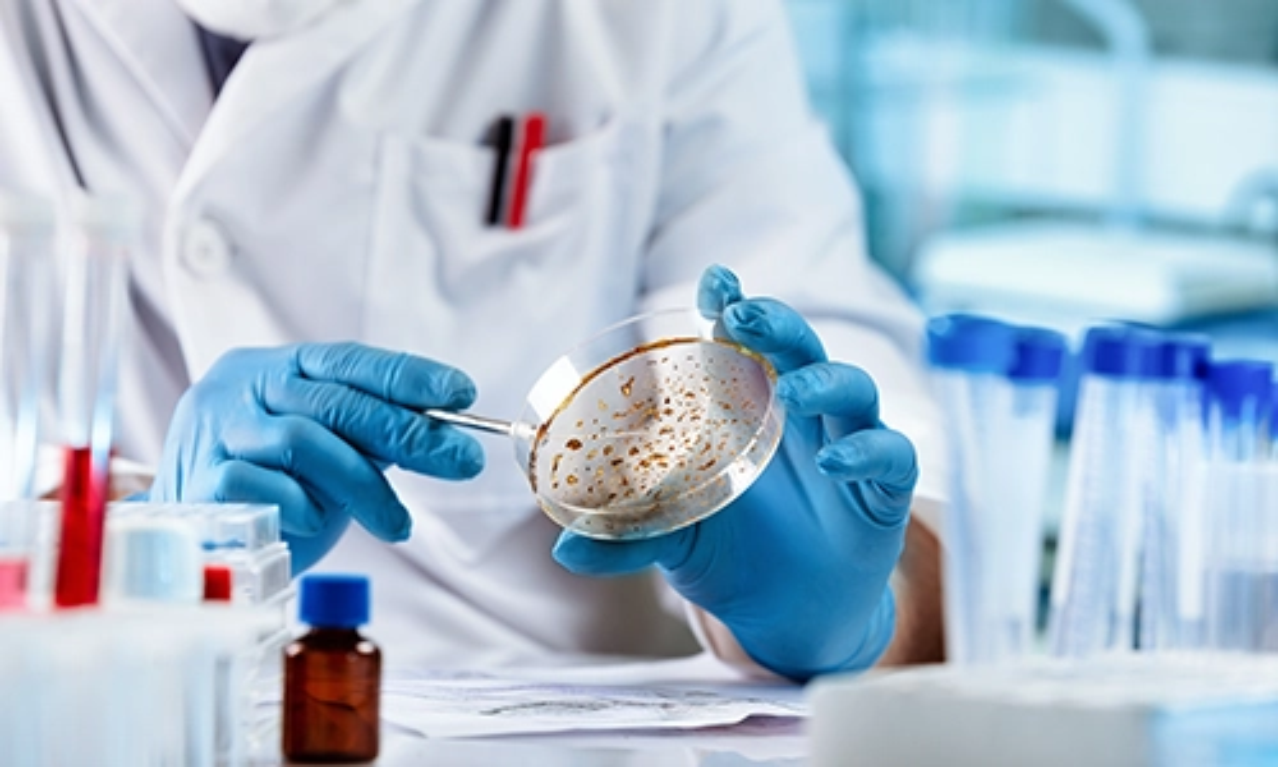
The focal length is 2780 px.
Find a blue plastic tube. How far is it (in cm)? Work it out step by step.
Position in the image: (1105, 494)
Opposite edges: (1085, 655), (1125, 328)
Size in pixels = √((1125 - 1085)² + (655 - 328)²) = 329 px
True size ≈ 10.9 cm
Distance from the camera = focal length · true size / size in pixels = 2780 · 10.9 / 329 = 92.1 cm
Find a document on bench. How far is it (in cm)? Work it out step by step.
Position in the image: (581, 699)
Opposite edges: (382, 704), (801, 694)
Size in pixels = √((801 - 382)² + (704 - 694)²) = 419 px
True size ≈ 14.9 cm
Distance from the camera = focal length · true size / size in pixels = 2780 · 14.9 / 419 = 98.9 cm
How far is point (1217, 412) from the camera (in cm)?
94.2
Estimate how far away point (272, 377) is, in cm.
105.4
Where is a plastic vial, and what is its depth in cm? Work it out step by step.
Position in the image: (975, 481)
Opposite edges: (970, 315), (977, 660)
Size in pixels = √((977 - 970)² + (660 - 315)²) = 345 px
True size ≈ 11.3 cm
Distance from the camera = focal length · true size / size in pixels = 2780 · 11.3 / 345 = 91.1 cm
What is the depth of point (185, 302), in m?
1.172
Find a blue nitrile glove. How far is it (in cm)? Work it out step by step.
Position in the image: (791, 512)
Opposite edges: (780, 671), (801, 318)
Size in pixels = √((801 - 780)² + (671 - 318)²) = 354 px
True size ≈ 13.4 cm
Distance from the camera = focal length · true size / size in pixels = 2780 · 13.4 / 354 = 105.2 cm
